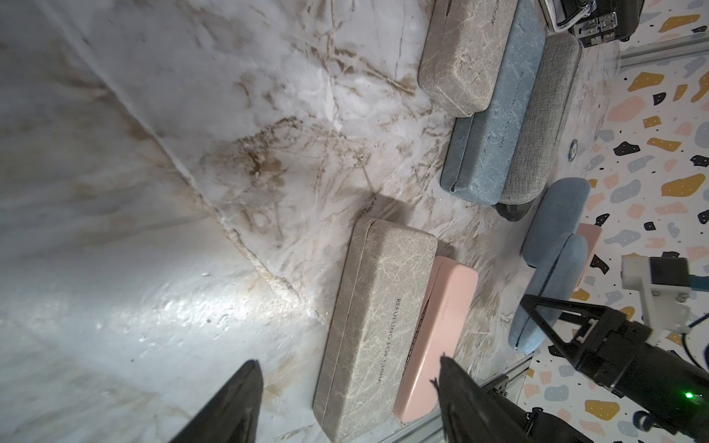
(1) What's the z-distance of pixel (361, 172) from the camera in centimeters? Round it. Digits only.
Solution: 18
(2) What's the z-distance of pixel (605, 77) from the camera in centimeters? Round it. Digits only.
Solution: 53
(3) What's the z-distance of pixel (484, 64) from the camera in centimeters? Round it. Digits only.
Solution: 19
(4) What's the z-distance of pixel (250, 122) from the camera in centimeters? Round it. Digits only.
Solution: 13
